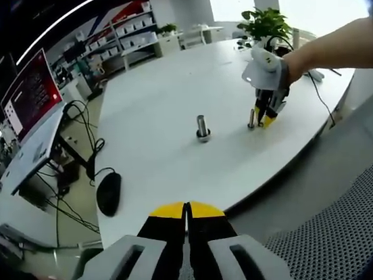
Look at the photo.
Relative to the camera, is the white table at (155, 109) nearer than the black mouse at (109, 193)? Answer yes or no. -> no
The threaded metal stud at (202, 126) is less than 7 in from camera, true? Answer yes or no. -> no
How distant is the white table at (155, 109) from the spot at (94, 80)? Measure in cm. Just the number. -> 426.6
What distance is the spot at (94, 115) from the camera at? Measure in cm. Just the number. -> 247.6
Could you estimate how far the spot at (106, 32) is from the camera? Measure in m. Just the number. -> 3.409
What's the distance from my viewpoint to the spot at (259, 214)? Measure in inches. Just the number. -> 8.4
